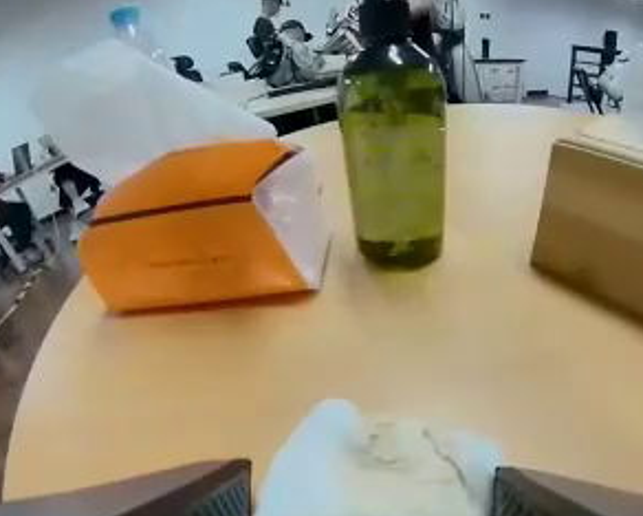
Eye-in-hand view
> How far off is the crumpled tissue located at (373, 484) from whoever took this picture (mm)? A rough figure will do.
Around 92 mm.
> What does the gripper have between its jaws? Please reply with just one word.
Tissue
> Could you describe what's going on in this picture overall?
A light wooden table with a curved edge holds an orange tissue pack with a white tissue sticking out, a pump-style bottle of green liquid and a brown box. A crumpled white item with a stained-looking middle sits between the two gripper jaws at the bottom. Behind the table is a room with people, desks and chairs.
